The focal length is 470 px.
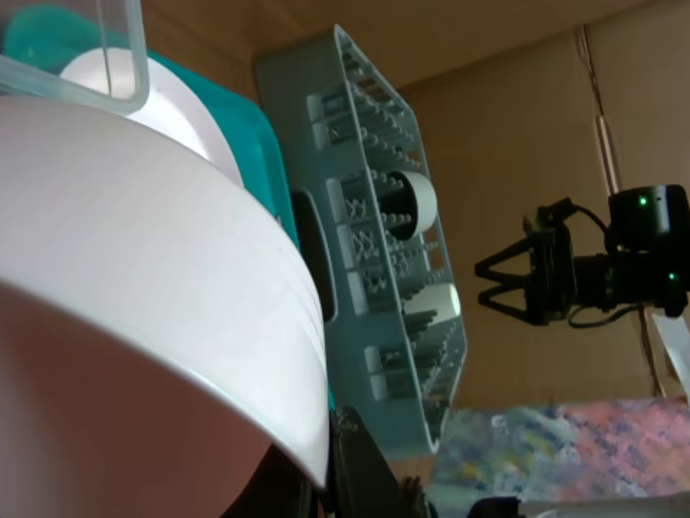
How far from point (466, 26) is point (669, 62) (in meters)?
0.417

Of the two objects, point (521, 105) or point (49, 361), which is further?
point (521, 105)

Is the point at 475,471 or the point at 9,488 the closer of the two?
the point at 9,488

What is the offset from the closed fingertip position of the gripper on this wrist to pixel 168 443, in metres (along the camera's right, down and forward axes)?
(-0.045, 0.018, 0.034)

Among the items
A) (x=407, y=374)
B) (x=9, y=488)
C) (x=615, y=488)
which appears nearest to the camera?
(x=9, y=488)

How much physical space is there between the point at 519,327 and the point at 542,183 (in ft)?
1.086

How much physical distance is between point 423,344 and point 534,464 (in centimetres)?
56.6

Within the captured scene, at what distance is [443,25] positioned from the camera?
90.8 centimetres

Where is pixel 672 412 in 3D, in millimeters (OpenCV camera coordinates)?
(685, 321, 998)

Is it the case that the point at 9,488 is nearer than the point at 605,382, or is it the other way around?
the point at 9,488

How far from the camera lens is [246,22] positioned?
1.752 feet

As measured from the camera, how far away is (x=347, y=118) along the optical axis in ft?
1.674

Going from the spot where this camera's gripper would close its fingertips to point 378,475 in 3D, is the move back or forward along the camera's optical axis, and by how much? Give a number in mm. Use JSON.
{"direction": "back", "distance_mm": 30}

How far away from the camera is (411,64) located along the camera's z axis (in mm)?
1036

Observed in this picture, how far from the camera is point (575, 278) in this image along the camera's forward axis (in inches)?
20.87

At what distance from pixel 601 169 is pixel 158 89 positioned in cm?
95.3

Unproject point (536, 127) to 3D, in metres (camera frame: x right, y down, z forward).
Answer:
(0.421, -0.289, 1.043)

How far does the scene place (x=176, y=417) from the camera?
0.423 ft

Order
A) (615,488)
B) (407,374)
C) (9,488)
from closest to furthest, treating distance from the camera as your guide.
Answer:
(9,488) → (407,374) → (615,488)

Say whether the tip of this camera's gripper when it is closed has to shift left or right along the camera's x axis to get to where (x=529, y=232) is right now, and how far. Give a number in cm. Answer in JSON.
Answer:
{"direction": "right", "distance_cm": 23.2}

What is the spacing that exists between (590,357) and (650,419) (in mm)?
169

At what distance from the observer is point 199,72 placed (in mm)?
420

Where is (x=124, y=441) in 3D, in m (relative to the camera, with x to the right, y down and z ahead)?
(-0.063, 0.052, 0.130)

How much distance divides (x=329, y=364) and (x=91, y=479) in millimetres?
415

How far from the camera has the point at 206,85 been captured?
394 mm

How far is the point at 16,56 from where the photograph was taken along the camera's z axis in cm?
23.3

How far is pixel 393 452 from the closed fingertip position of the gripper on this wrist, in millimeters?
462
